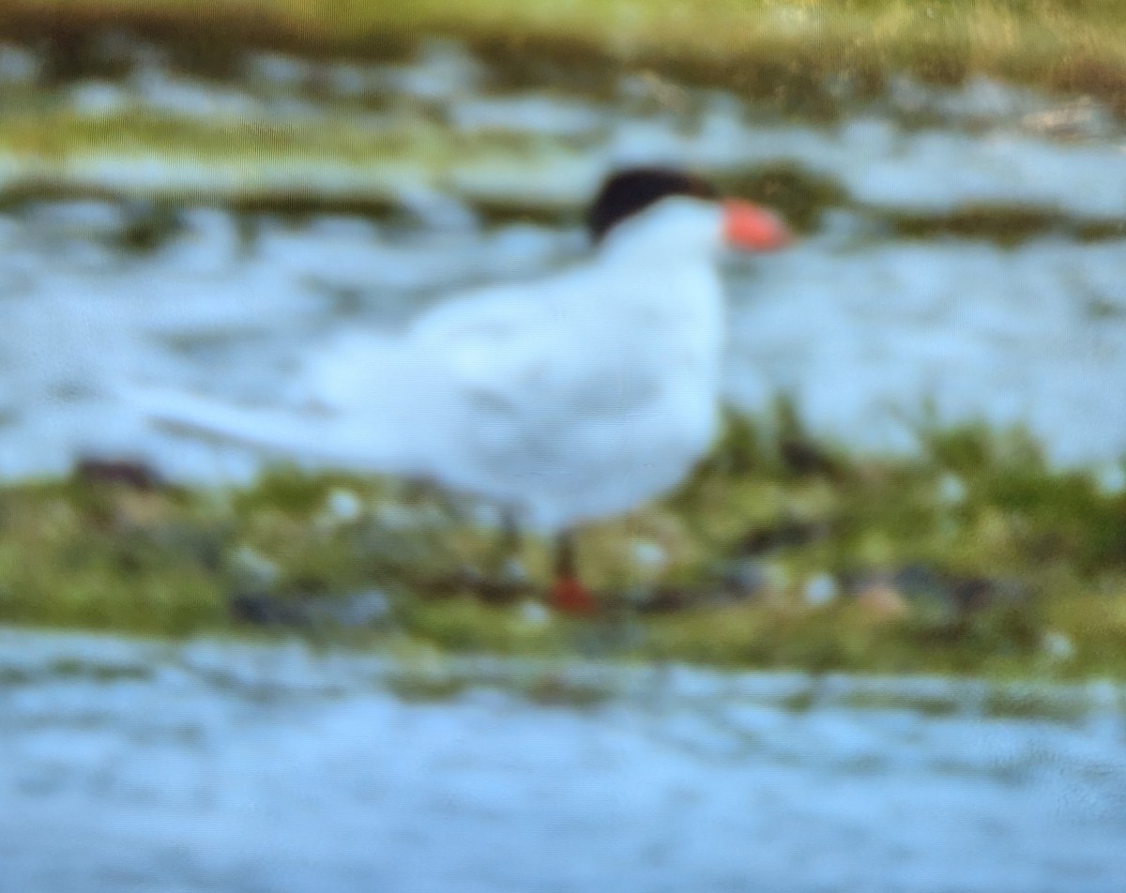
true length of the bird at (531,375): 347 mm
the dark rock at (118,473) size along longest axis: 48 mm
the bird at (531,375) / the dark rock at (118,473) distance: 230 mm
